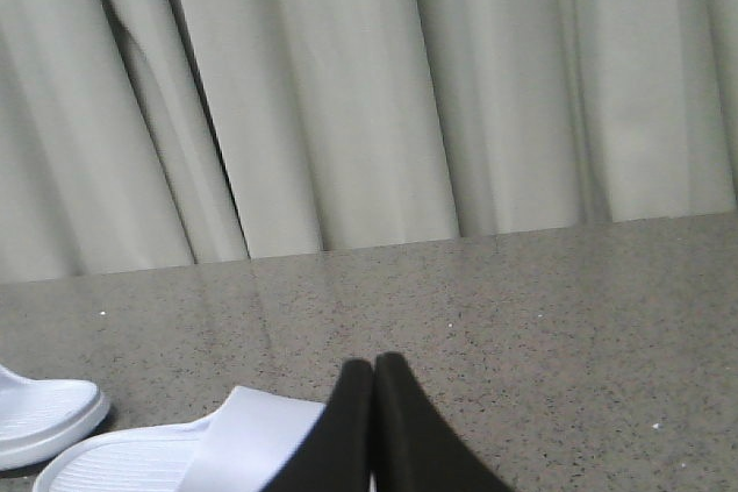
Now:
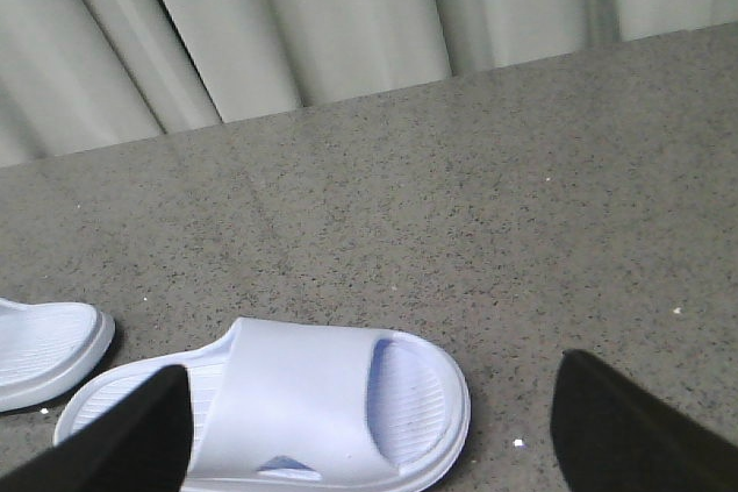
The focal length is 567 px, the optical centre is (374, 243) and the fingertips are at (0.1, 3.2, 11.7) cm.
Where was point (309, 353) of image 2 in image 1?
[297, 419]
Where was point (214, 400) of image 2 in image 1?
[192, 460]
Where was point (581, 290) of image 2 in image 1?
[565, 404]
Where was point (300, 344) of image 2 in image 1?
[290, 415]
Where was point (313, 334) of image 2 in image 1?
[303, 407]
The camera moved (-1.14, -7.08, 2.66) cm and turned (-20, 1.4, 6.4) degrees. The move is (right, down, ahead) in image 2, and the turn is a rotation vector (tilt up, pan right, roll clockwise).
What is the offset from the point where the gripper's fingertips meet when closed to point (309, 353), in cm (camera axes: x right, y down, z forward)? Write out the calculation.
In image 1: (297, 419)
Lens distortion: small
Without the rotation = (297, 419) rotated by (20, -1.4, -6.4) degrees = (295, 224)
Disparity in y = 224 − 353 = -129 px
Pixels from centre = 224 − 243 = -19 px
Depth = (focal length × move down − pixels from centre × move ahead) ÷ disparity = (567 × (-7.08) − (-19) × 2.66) ÷ (-129) = (-4014.36 − (-50.54)) ÷ (-129) = -3963.82 ÷ (-129) = 30.7 cm
Right of the camera = (x − centre x) × depth ÷ focal length = (309 − 374) × 30.7 ÷ 567 = -3.5 cm
Down from the camera = (y − centre y) × depth ÷ focal length = (353 − 243) × 30.7 ÷ 567 = 6.0 cm
Offset = (right, down, depth) − fingertips = (-3.5, 6.0, 30.7) − (0.1, 3.2, 11.7) = (-3.6, 2.8, 19.0) cm
Would the fingertips close on that exact spot? no
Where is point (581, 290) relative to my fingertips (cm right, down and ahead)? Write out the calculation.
In image 1: (565, 404)
Lens distortion: small
Without the rotation = (565, 404) rotated by (20, -1.4, -6.4) degrees = (549, 181)
Disparity in y = 181 − 290 = -109 px
Pixels from centre = 181 − 243 = -62 px
Depth = (focal length × move down − pixels from centre × move ahead) ÷ disparity = (567 × (-7.08) − (-62) × 2.66) ÷ (-109) = (-4014.36 − (-164.92)) ÷ (-109) = -3849.44 ÷ (-109) = 35.3 cm
Right of the camera ≈ 12.7 cm
Down from the camera ≈ 2.9 cm
Offset = (right, down, depth) − fingertips = (12.7, 2.9, 35.3) − (0.1, 3.2, 11.7) = (12.6, -0.3, 23.6) cm
Would the fingertips close on that exact spot? no
